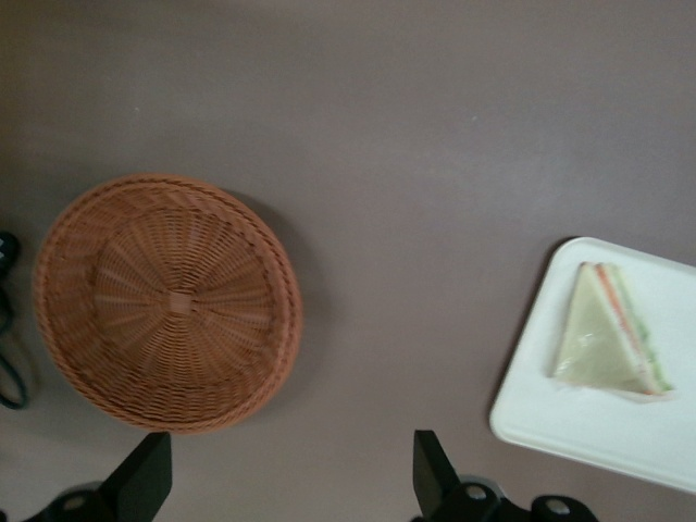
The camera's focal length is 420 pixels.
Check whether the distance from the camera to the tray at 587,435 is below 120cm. yep
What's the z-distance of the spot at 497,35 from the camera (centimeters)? It's about 43.9cm away.
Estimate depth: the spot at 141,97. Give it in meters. Close to 0.460m.
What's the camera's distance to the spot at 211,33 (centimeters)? I'd estimate 44.6cm.
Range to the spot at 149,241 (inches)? Estimated at 18.9in.
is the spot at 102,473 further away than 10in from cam yep
